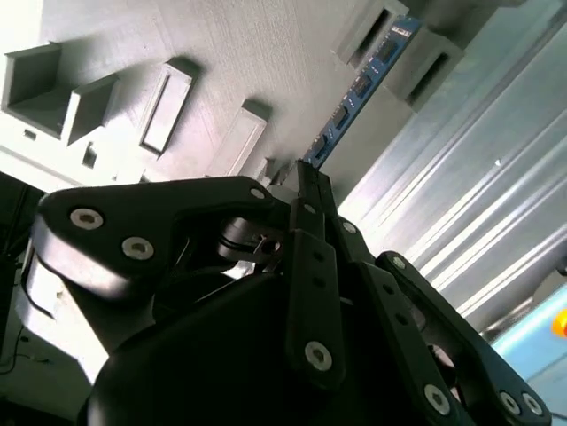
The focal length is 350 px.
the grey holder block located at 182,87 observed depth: 19.6 cm
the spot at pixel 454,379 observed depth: 9.5 cm
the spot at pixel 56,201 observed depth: 7.3 cm
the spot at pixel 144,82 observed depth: 20.5 cm
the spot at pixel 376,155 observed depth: 22.4 cm
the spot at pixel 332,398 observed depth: 6.6 cm
